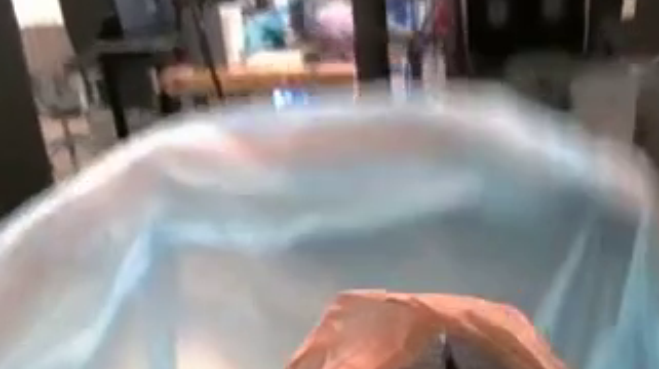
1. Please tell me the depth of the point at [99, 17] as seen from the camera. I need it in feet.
That's 12.8 ft.
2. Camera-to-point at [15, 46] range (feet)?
Approximately 10.5 ft.
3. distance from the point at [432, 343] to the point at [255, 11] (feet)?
Looks like 9.0 ft.
